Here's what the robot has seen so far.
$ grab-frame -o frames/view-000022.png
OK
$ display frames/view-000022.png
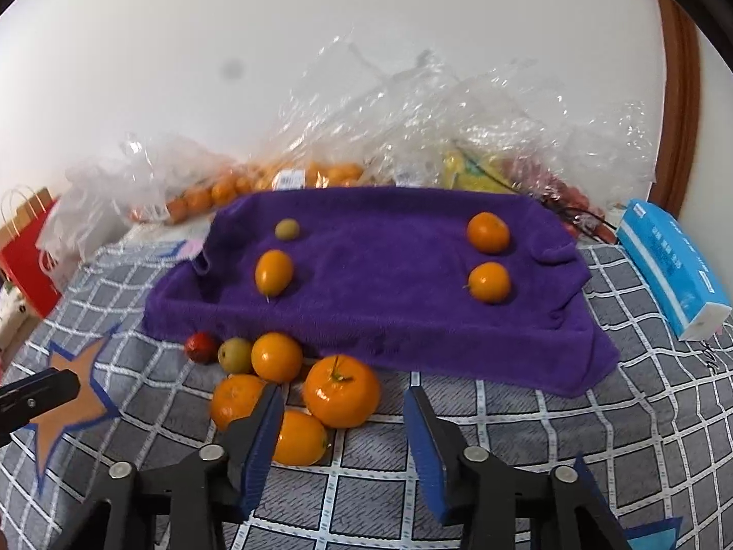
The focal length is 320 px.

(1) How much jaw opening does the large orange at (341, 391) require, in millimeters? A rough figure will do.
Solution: 42
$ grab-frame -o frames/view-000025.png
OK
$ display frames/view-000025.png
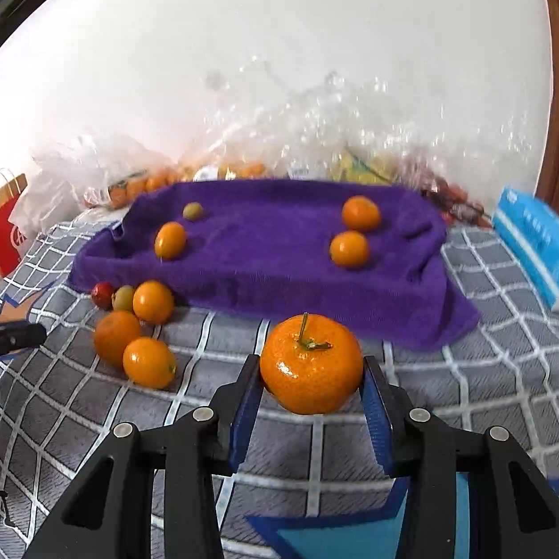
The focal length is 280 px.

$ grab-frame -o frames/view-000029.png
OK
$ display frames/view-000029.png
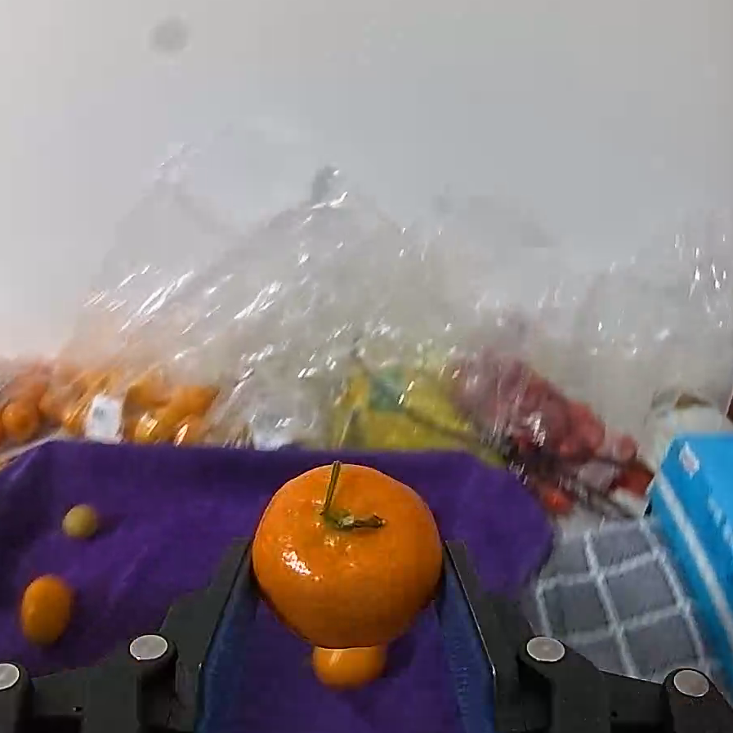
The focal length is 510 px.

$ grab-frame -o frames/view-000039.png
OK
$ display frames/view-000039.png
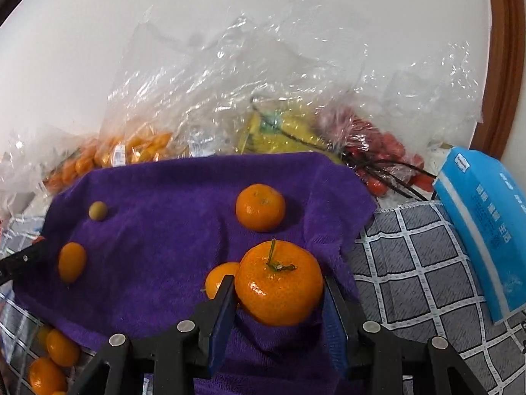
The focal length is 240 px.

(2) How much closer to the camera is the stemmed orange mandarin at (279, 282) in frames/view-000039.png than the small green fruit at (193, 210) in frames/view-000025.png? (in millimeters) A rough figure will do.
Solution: 207
